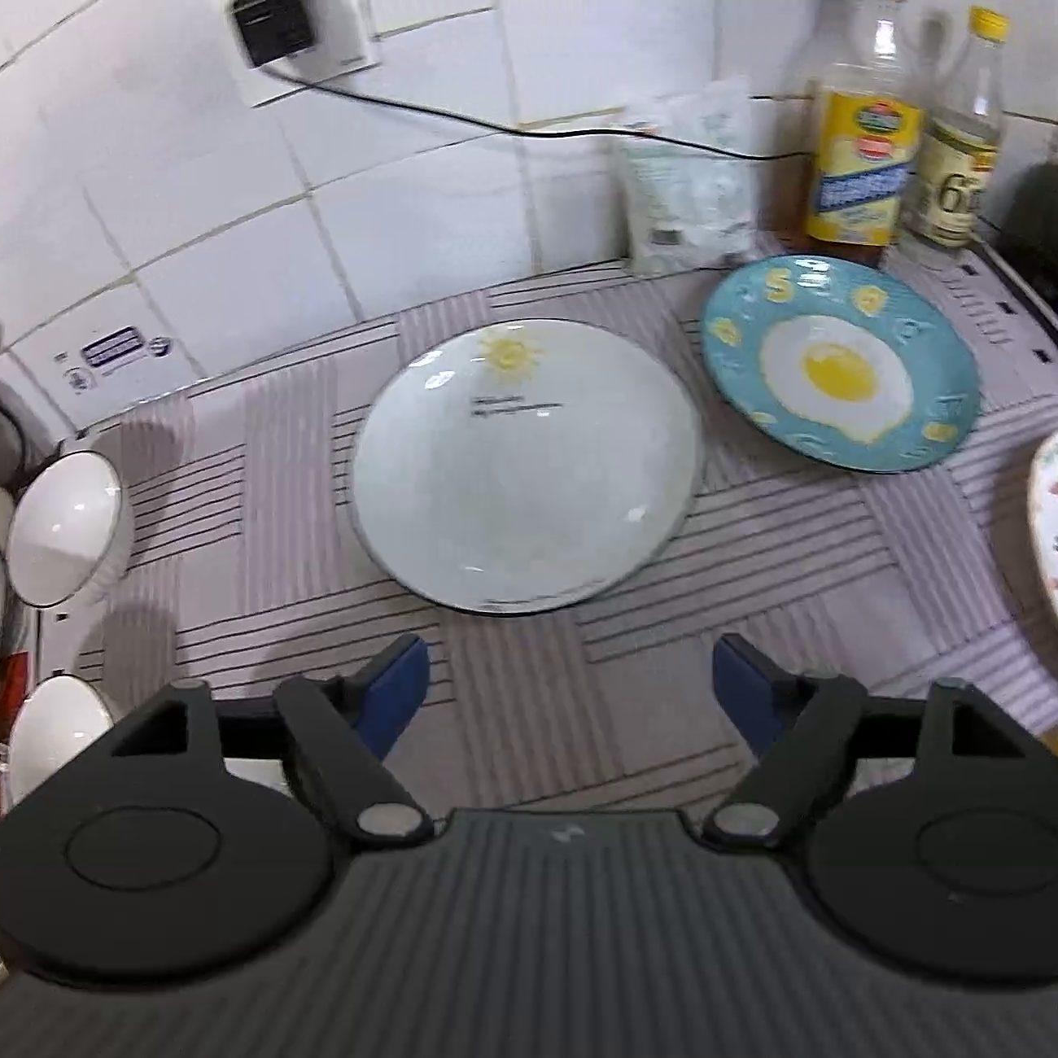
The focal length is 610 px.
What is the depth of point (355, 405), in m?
0.396
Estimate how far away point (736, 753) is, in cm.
26.1
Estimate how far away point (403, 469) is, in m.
0.334
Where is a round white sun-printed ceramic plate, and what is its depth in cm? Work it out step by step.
Location: (526, 465)
Edge pixels: (350, 493), (702, 439)
Size in pixels = √((702 − 350)² + (493 − 439)²) = 356 px
Actual size ≈ 18.8 cm
Distance from the camera = focal length × actual size ÷ size in pixels = 610 × 18.8 ÷ 356 = 32.2 cm
